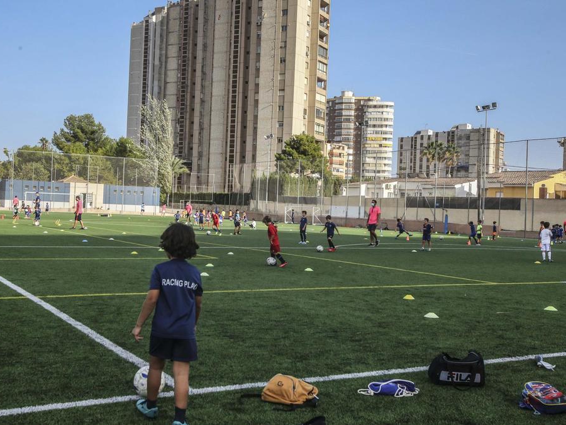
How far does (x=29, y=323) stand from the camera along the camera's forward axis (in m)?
7.92

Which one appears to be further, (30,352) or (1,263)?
(1,263)

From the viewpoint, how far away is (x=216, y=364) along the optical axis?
6257 mm

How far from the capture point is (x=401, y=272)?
53.7 feet

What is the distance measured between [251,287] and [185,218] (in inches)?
1754

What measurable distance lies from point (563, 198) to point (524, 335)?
126 ft

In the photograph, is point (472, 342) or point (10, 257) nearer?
point (472, 342)

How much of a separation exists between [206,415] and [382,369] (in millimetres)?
2254

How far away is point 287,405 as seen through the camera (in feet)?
16.6

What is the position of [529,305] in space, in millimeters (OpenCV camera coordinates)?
(4568, 1730, 11095)

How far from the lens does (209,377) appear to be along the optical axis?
5795 millimetres

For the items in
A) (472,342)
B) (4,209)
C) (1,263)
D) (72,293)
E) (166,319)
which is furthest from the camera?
(4,209)

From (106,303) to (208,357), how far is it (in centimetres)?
391

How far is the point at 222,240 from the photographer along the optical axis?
29.1m

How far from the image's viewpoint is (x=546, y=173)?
4484cm

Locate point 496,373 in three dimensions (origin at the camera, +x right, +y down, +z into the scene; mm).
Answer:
(2278, 1714, 6368)

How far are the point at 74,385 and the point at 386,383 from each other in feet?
9.53

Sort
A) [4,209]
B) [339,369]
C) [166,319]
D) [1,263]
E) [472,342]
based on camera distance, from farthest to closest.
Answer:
1. [4,209]
2. [1,263]
3. [472,342]
4. [339,369]
5. [166,319]

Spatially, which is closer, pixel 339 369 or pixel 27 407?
pixel 27 407

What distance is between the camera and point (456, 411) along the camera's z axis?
201 inches

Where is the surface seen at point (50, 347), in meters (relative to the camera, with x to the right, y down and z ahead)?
(-2.69, 1.56, 6.70)

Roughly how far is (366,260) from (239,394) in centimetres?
1493

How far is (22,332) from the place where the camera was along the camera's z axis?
290 inches
